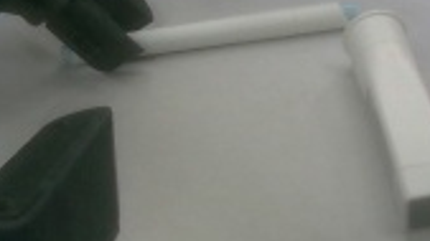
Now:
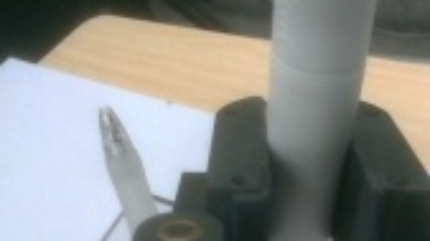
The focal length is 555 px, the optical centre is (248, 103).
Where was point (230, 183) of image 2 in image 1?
on the gripper
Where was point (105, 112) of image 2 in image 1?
out of view
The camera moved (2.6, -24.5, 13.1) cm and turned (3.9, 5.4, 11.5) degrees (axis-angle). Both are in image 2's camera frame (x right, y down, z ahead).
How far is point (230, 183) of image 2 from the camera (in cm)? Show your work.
Same point in image 1: it moves with the camera, so can't triangulate
Depth by eye ≈ 7.7 cm
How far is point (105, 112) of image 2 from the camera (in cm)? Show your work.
Same point in image 1: out of view, so can't triangulate
Depth by eye ≈ 18.1 cm
